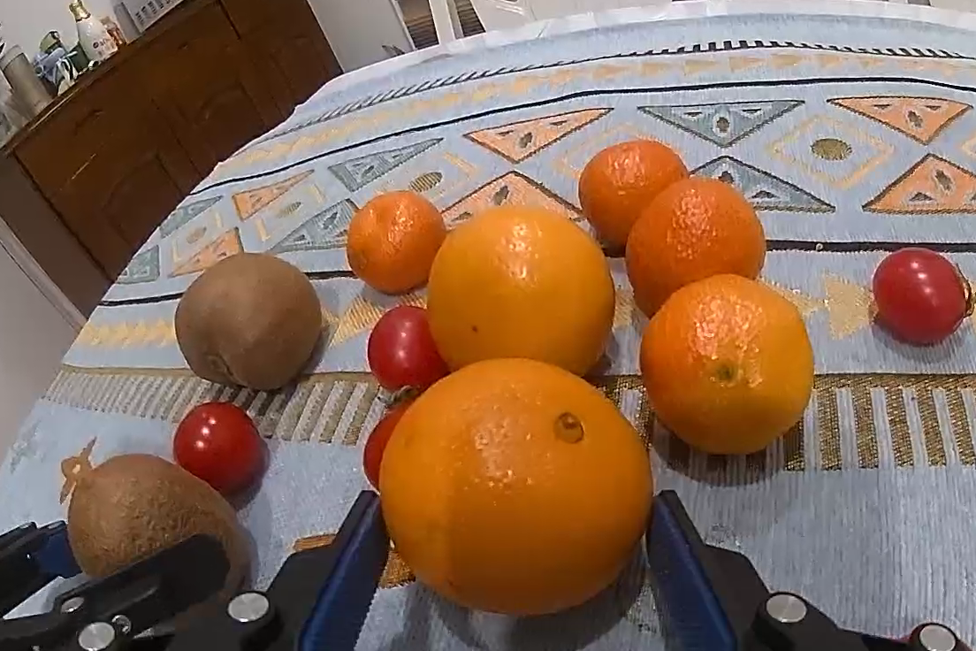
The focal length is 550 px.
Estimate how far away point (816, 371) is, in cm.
14.2
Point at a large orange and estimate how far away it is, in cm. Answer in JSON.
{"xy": [516, 478], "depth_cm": 9.8}
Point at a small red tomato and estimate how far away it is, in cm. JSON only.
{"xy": [217, 443], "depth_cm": 16.5}
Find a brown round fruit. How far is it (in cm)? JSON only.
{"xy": [251, 315], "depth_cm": 18.2}
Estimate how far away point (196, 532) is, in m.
0.132
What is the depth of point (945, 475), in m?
0.109
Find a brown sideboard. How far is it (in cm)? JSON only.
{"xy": [114, 156], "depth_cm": 92.9}
